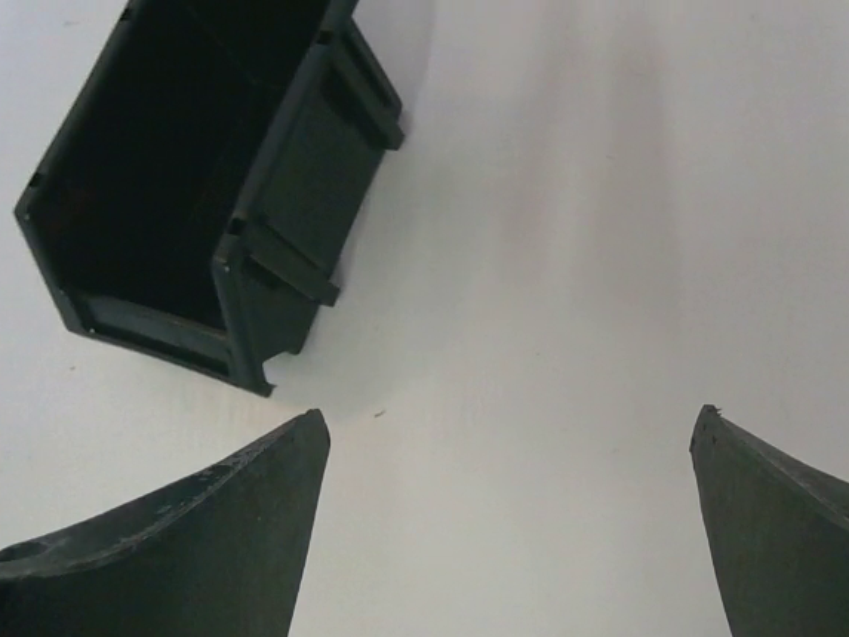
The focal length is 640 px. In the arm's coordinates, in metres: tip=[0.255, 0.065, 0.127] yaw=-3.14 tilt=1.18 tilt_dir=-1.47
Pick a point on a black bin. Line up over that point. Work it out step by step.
Black bin: pixel (230, 132)
Spot straight below the gripper: (578, 477)
Offset right in the picture: about -0.188 m
Offset up in the picture: about 0.191 m
Picture right, in the arm's axes = (cos(yaw), sin(yaw)) = (cos(-3.14), sin(-3.14)) = (-1.000, -0.002)
Picture up, in the arm's axes = (-sin(yaw), cos(yaw)) = (0.002, -1.000)
Move = offset right * picture right + offset up * picture up = -0.188 * (-1.000, -0.002) + 0.191 * (0.002, -1.000) = (0.188, -0.191) m
Goal = tip + move = (0.255, 0.065) + (0.188, -0.191) = (0.443, -0.126) m
Distance to move = sqrt(0.188^2 + (-0.191)^2) = 0.268 m
Lined up before moving (within 0.02 m)? 0.268 >= 0.02, so no
